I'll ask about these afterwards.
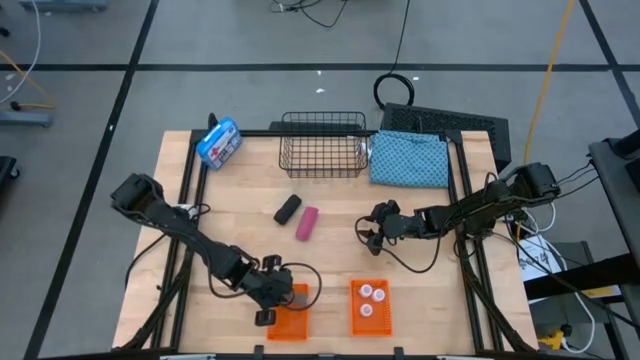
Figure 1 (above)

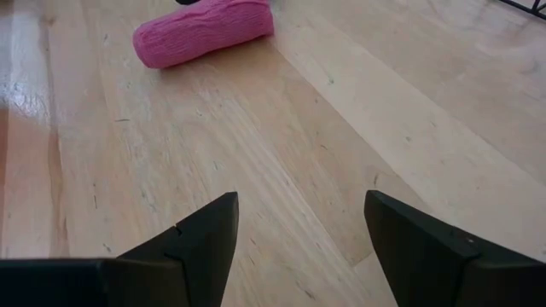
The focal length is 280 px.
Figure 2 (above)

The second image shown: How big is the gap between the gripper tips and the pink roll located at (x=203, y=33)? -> 0.154m
